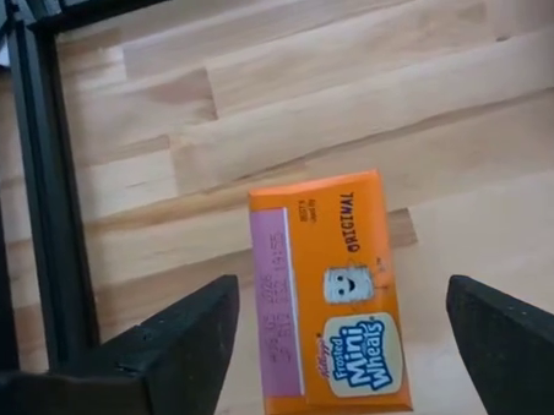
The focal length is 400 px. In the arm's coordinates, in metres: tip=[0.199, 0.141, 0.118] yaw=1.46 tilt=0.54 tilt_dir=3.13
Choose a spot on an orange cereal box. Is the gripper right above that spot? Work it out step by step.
Orange cereal box: pixel (330, 304)
Where the gripper would land: (344, 292)
Offset right in the picture ≈ -0.004 m
Offset up in the picture ≈ -0.003 m
Picture right, in the arm's axes = (cos(yaw), sin(yaw)) = (cos(1.46), sin(1.46)) = (0.111, 0.994)
Picture up, in the arm's axes = (-sin(yaw), cos(yaw)) = (-0.994, 0.111)
Move = offset right * picture right + offset up * picture up = -0.004 * (0.111, 0.994) + (-0.003) * (-0.994, 0.111) = (0.003, -0.004) m
Target = tip + move = (0.199, 0.141) + (0.003, -0.004) = (0.202, 0.137) m
Length of the move = sqrt(0.003^2 + (-0.004)^2) = 0.005 m
Lined up (within 0.02 m)? 0.005 < 0.02, so yes
